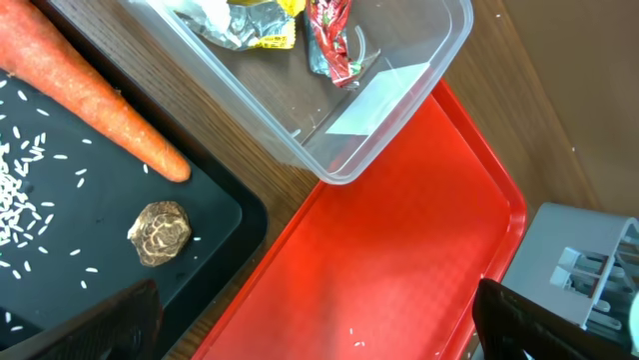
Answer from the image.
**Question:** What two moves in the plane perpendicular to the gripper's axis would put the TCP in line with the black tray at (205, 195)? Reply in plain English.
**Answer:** Move 91 mm left and 52 mm down.

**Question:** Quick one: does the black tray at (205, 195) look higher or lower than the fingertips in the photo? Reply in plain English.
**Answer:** The black tray at (205, 195) is higher in the photo.

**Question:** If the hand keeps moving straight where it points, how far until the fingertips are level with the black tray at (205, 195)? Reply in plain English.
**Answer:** 156 mm forward.

